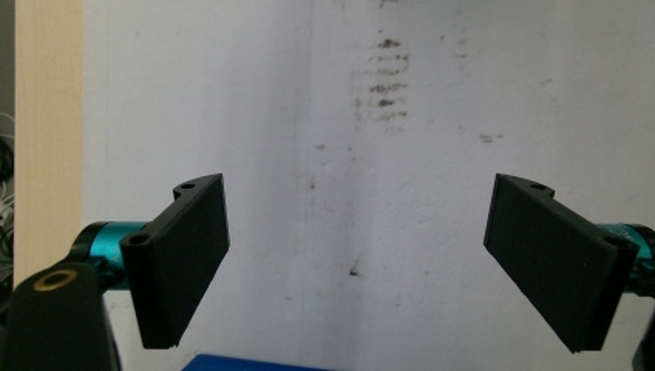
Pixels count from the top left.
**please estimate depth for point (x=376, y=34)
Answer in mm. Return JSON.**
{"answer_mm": 258}

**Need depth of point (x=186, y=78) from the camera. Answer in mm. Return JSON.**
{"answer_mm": 279}

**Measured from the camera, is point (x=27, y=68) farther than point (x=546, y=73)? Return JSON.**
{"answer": true}

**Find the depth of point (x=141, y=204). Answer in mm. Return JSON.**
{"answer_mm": 287}

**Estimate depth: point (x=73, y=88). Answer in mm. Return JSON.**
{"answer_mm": 297}

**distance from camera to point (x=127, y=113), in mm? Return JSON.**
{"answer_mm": 287}

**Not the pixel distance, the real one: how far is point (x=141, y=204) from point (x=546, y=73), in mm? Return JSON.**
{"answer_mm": 337}

